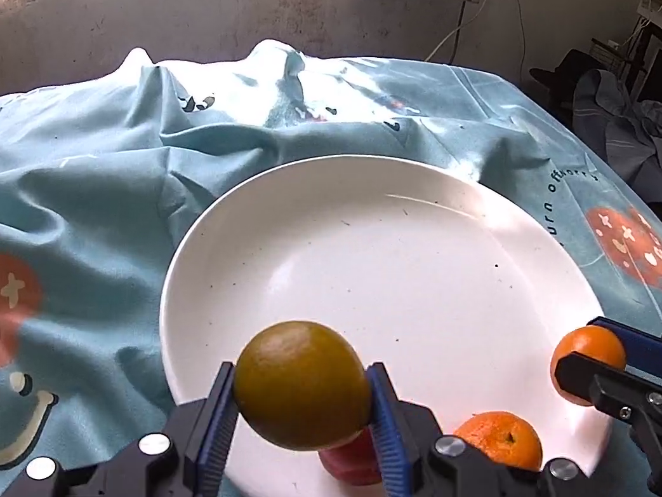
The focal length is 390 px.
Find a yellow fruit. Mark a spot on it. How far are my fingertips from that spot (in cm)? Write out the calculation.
Where the fingertips would meet: pixel (300, 373), depth ≈ 13.1 cm
Yellow fruit: pixel (302, 389), depth ≈ 9.7 cm
Forward = object depth - fingertip depth = 9.7 - 13.1 = -3.4 cm
Right of the fingertips ≈ 0.1 cm
Down from the fingertips ≈ -0.5 cm
Distance = √(forward² + right² + down²) = √((-3.4)² + 0.1² + (-0.5)²) = 3.4 cm
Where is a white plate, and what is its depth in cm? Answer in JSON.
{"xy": [433, 274], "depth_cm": 24.0}
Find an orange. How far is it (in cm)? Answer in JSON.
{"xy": [507, 438], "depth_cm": 13.2}
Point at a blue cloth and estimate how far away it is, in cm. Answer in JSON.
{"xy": [9, 268], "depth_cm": 18.3}
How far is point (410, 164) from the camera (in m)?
0.27
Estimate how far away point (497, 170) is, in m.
0.30
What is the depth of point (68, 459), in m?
0.14
